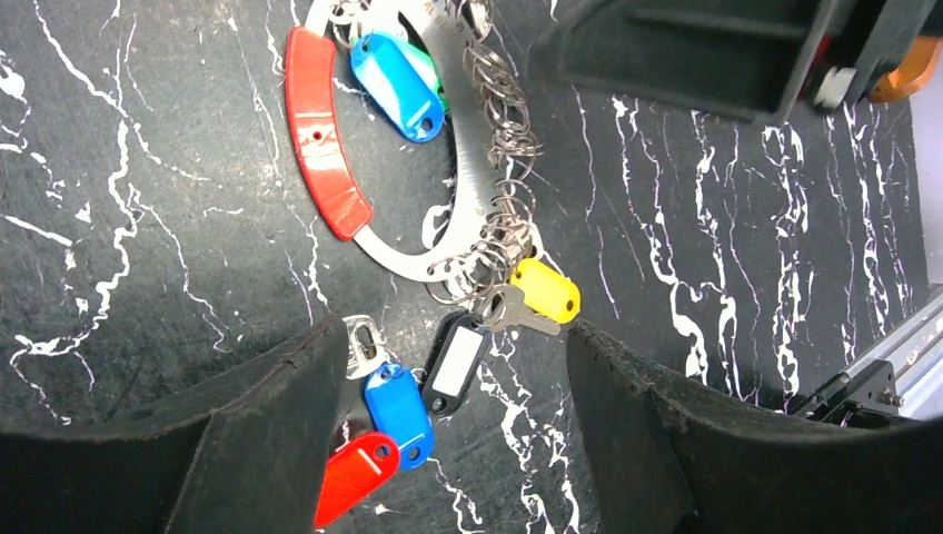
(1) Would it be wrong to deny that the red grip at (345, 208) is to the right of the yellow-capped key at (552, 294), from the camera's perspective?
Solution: no
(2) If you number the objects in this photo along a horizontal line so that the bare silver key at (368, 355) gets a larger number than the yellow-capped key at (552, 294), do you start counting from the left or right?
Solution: right
